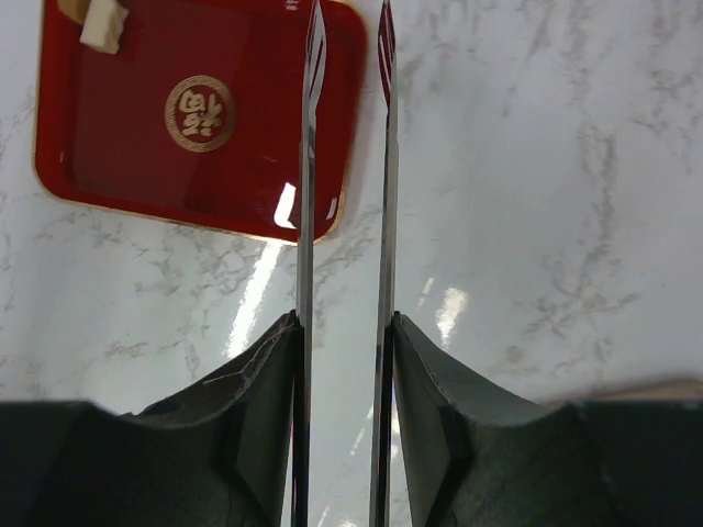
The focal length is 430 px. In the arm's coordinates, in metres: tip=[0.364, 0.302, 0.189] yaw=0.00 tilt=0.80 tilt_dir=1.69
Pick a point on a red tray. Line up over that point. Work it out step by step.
Red tray: pixel (121, 147)
Where the gripper would land: (375, 274)
Error right in the picture ~ -0.195 m
Error up in the picture ~ 0.099 m
Picture right, in the arm's axes = (cos(yaw), sin(yaw)) = (cos(0.00), sin(0.00)) = (1.000, 0.000)
Picture up, in the arm's axes = (-sin(yaw), cos(yaw)) = (0.000, 1.000)
Move = error right * picture right + error up * picture up = -0.195 * (1.000, 0.000) + 0.099 * (0.000, 1.000) = (-0.195, 0.099) m
Goal = tip + move = (0.364, 0.302) + (-0.195, 0.099) = (0.169, 0.401) m
Length of the move = sqrt((-0.195)**2 + 0.099**2) = 0.219 m
Lined up already (within 0.02 m)? 0.219 >= 0.02, so no
